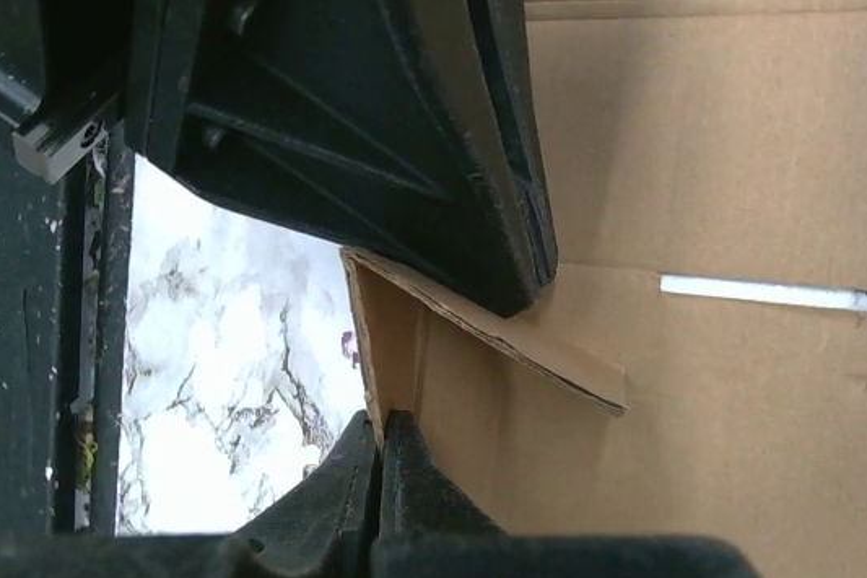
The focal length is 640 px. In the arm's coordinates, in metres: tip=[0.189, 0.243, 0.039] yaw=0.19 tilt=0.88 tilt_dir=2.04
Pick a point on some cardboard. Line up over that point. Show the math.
Cardboard: pixel (732, 96)
Spot straight below the gripper: (428, 409)
Gap right in the image ~ 0.076 m
Gap up in the image ~ 0.074 m
Image right, in the arm's axes = (cos(yaw), sin(yaw)) = (cos(0.19), sin(0.19)) = (0.982, 0.189)
Image up, in the arm's axes = (-sin(yaw), cos(yaw)) = (-0.189, 0.982)
Move = gap right * image right + gap up * image up = 0.076 * (0.982, 0.189) + 0.074 * (-0.189, 0.982) = (0.061, 0.087) m
Target = tip + move = (0.189, 0.243) + (0.061, 0.087) = (0.250, 0.330) m
Distance to move = sqrt(0.061**2 + 0.087**2) = 0.106 m
Lined up before the move (within 0.02 m)? 0.106 >= 0.02, so no
